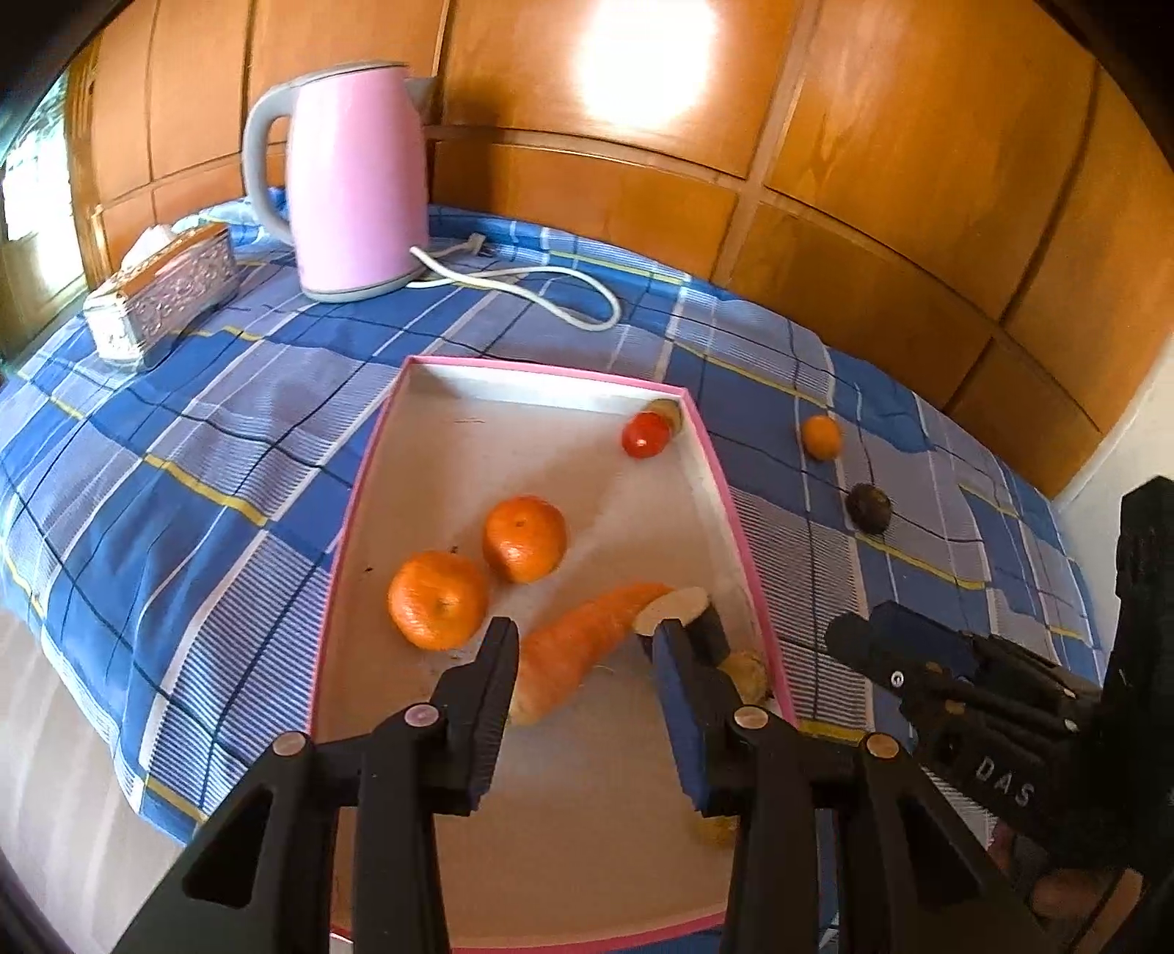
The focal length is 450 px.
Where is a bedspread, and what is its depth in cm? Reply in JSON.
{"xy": [202, 481], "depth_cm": 21.1}
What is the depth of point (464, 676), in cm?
9.1
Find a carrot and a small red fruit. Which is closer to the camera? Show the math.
Carrot: pixel (560, 654), depth ≈ 16.5 cm
Small red fruit: pixel (646, 435), depth ≈ 27.2 cm
Depths: 16.5 < 27.2
Answer: carrot
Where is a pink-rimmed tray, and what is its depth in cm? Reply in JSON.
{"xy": [580, 849], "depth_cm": 14.2}
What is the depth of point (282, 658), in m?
0.17
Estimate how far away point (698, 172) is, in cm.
38.9
